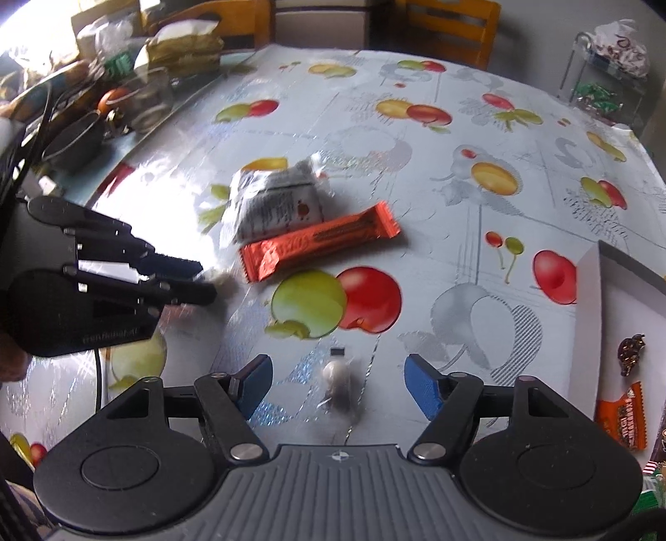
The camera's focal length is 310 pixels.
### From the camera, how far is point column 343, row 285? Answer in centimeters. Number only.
22.4

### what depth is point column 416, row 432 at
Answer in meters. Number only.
0.170

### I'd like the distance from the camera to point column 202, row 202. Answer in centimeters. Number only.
27.6

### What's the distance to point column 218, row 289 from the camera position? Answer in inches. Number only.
8.9

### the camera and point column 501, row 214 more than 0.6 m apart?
no

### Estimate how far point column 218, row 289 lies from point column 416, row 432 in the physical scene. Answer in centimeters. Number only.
17.3

